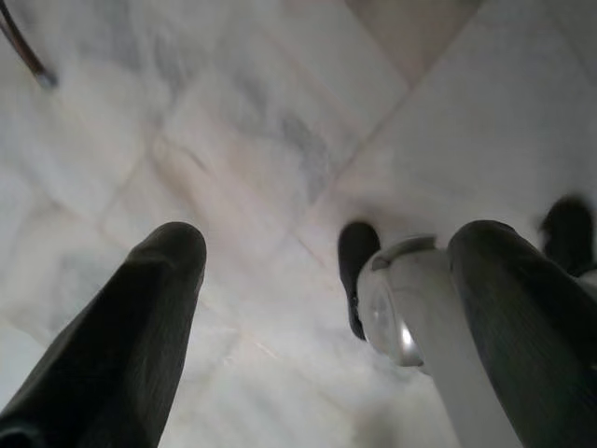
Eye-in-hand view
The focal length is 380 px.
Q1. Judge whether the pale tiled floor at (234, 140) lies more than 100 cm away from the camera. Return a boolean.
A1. False

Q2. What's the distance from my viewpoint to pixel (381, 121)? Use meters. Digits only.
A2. 0.581

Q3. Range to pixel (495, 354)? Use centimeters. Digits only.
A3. 8.0

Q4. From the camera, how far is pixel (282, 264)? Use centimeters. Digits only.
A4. 61.7

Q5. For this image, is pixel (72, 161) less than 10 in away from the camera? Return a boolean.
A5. False

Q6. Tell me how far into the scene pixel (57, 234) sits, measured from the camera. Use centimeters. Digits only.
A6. 63.7

